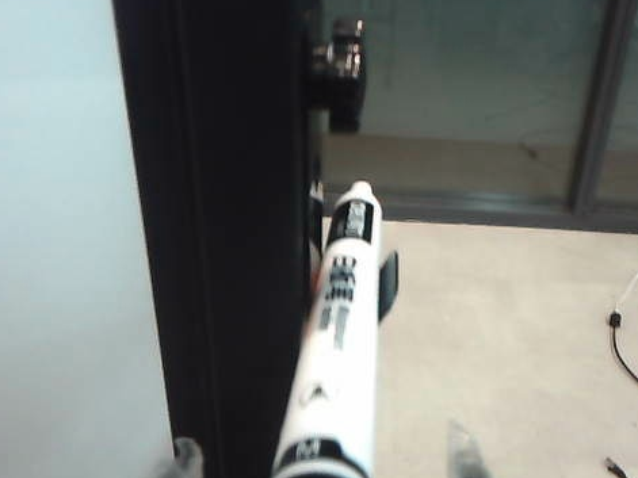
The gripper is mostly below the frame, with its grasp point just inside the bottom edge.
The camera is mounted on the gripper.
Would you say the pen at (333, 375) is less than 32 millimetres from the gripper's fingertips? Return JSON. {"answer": true}
